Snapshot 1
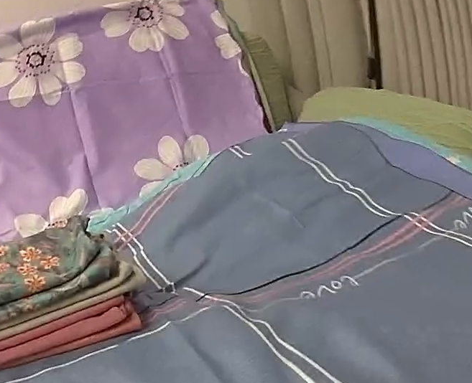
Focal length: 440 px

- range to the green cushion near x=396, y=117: 87.6 cm
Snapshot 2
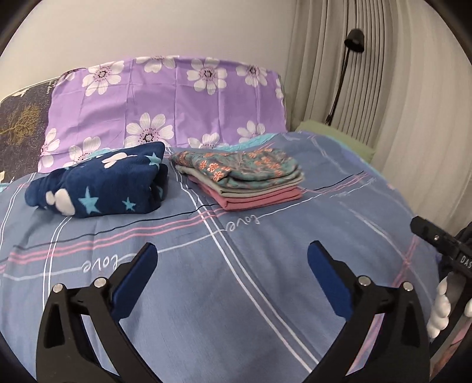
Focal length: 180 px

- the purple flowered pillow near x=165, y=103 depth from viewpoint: 77.2 cm
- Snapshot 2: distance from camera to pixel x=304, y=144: 71.4 cm
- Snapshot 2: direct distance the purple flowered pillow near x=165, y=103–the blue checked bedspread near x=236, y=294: 87.8 cm
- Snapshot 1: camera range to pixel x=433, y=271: 41.6 cm
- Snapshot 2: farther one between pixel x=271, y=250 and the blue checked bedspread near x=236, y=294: Pixel x=271, y=250
